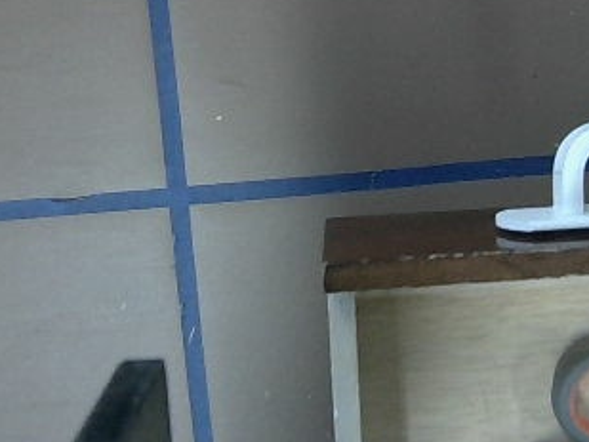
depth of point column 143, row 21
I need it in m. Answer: 0.432 m.
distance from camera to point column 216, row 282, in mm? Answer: Roughly 465 mm.
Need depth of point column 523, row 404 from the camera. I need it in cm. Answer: That's 34.6 cm.
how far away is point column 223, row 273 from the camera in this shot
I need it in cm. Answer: About 46.4 cm.
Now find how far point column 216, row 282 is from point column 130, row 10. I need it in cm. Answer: Straight line: 14.3 cm.
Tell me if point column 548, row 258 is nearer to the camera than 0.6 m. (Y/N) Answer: Y
